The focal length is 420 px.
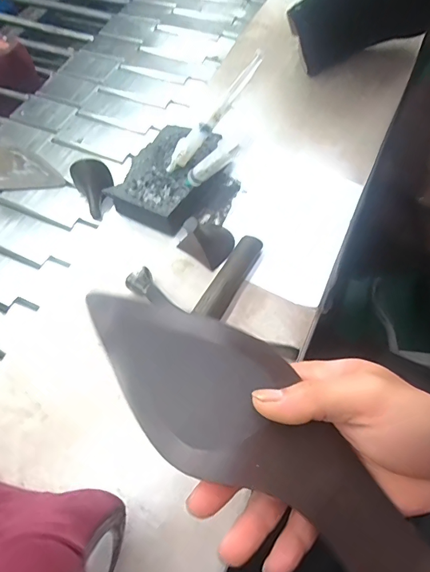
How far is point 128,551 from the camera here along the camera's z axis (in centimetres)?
31.0

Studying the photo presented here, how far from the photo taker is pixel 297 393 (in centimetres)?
22.5

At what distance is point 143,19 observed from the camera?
0.80m

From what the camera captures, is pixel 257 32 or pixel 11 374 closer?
pixel 11 374

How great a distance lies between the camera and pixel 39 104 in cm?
67.8

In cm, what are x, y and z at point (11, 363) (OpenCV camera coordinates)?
(-19.3, 7.4, 39.8)

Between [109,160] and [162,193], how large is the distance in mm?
200

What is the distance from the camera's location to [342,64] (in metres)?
0.59

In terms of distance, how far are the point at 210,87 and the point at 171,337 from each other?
52.1cm

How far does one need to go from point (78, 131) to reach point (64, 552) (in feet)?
1.95

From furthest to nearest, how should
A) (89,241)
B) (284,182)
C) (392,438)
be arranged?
(284,182)
(89,241)
(392,438)

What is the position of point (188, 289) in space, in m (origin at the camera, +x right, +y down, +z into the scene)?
(-0.027, 0.003, 0.423)

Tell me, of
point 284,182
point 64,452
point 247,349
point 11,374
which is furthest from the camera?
point 284,182

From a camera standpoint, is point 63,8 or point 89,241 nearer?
point 89,241

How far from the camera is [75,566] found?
0.561ft

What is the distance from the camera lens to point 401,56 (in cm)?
60.8

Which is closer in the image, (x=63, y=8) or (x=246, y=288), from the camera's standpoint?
(x=246, y=288)

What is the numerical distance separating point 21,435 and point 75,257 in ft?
0.73

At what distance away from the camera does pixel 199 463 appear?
22.5cm

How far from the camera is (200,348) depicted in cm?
25.2

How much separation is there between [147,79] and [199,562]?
68.4cm

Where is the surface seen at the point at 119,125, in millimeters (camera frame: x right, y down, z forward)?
(-145, -245, 643)

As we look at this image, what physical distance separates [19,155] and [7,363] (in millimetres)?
344
